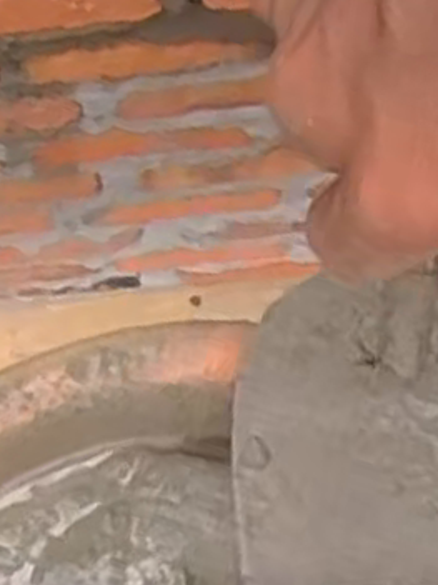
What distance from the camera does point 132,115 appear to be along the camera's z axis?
2.383 ft

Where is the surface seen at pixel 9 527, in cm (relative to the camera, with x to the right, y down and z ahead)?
(-5.7, 6.3, 32.3)

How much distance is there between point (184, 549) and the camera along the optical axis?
1.060 feet

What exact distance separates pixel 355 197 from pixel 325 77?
2.2cm

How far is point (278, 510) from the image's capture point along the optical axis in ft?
1.027

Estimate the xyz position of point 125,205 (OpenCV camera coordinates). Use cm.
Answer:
(-7.2, -6.8, 87.4)

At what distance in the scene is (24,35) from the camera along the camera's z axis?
0.612m

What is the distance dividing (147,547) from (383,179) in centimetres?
16.5

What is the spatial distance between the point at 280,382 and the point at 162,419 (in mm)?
46

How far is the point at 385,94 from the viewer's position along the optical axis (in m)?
0.184

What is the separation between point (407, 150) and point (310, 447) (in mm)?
135

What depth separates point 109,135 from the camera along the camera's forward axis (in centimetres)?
75.1

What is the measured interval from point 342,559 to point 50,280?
0.724 m

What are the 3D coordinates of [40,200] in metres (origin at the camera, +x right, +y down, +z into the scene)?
(-0.133, -0.069, 0.847)

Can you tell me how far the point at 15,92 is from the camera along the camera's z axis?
26.83 inches

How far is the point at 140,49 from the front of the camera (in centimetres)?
64.3

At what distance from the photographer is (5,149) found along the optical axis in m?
0.754
